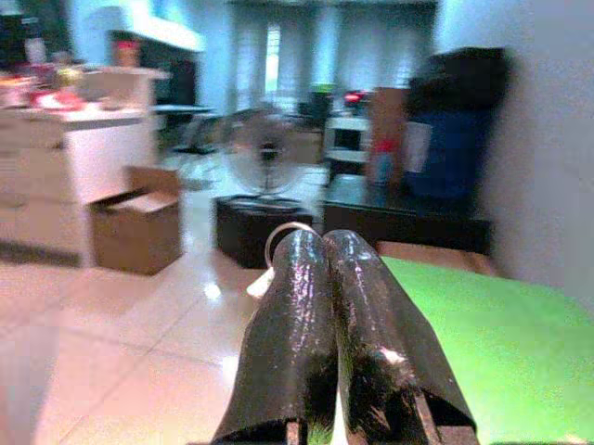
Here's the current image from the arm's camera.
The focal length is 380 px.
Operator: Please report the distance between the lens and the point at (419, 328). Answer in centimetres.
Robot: It's roughly 6.4 centimetres from the lens.
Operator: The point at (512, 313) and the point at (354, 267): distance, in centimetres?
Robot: My estimate is 66.7 centimetres.
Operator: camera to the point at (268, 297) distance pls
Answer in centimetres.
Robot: Looks like 7.1 centimetres.
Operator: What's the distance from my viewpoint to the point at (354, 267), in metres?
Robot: Its depth is about 0.076 metres.
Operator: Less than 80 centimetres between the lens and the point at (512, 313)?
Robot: yes
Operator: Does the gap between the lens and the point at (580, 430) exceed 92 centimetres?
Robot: no
